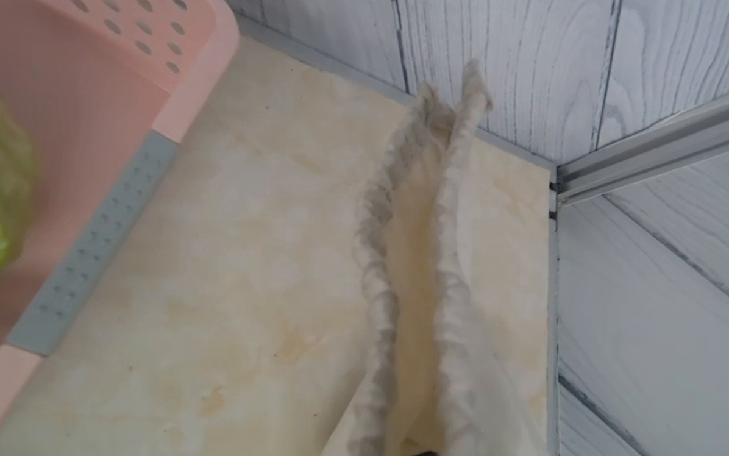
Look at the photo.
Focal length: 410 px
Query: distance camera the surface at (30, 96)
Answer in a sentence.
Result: The z-distance from the camera to the surface at (30, 96) is 22.8 cm.
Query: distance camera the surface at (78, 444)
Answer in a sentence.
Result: The z-distance from the camera to the surface at (78, 444) is 20.7 cm.
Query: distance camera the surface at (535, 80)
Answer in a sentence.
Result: The z-distance from the camera to the surface at (535, 80) is 29.4 cm.
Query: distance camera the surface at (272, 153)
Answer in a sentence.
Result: The z-distance from the camera to the surface at (272, 153) is 27.4 cm.
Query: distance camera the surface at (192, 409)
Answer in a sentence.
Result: The z-distance from the camera to the surface at (192, 409) is 22.7 cm.
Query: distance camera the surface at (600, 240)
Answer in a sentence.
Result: The z-distance from the camera to the surface at (600, 240) is 36.6 cm.
